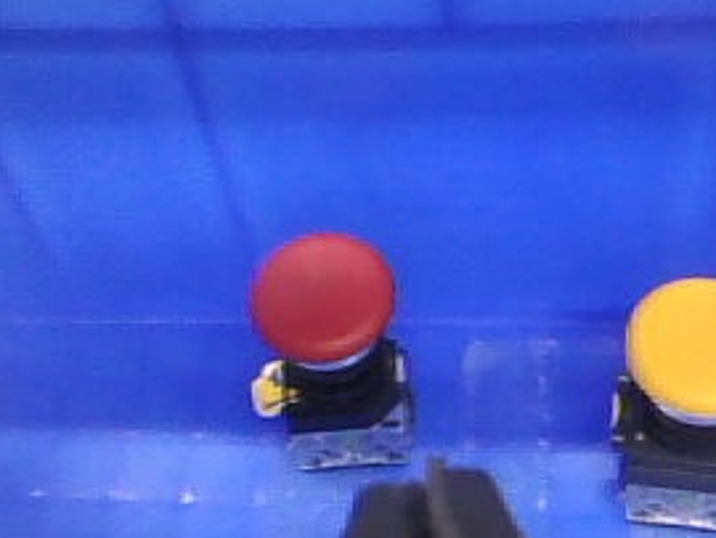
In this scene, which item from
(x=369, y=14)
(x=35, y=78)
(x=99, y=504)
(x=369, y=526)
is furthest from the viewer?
(x=99, y=504)

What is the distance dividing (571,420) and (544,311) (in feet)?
0.113

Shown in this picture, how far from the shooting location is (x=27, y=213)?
0.380m

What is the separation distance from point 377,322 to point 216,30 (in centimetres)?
8.2

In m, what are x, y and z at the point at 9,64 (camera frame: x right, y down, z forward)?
(-0.088, -0.052, 0.332)

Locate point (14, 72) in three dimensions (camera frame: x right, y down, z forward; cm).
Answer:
(-8.7, -5.0, 33.5)

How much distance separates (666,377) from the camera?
302 millimetres

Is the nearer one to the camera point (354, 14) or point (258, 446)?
point (354, 14)

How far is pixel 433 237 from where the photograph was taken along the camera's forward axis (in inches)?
14.58

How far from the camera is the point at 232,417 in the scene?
0.396m

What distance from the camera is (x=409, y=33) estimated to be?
308 millimetres

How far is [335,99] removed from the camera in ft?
1.079

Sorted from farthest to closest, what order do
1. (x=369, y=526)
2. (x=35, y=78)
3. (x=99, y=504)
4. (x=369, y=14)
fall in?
(x=99, y=504)
(x=35, y=78)
(x=369, y=14)
(x=369, y=526)

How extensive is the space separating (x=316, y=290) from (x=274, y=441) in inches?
3.04

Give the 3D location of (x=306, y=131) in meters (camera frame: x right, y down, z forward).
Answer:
(-0.014, -0.036, 0.340)

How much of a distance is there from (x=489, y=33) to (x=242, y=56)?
6.2 centimetres

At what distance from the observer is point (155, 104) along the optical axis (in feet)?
1.108

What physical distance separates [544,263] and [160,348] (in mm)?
125

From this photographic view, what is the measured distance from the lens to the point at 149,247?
38.7 cm

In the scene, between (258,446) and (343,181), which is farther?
(258,446)

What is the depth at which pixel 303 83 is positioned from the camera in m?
0.326

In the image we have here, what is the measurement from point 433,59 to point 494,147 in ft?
0.114

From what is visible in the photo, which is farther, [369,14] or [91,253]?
[91,253]
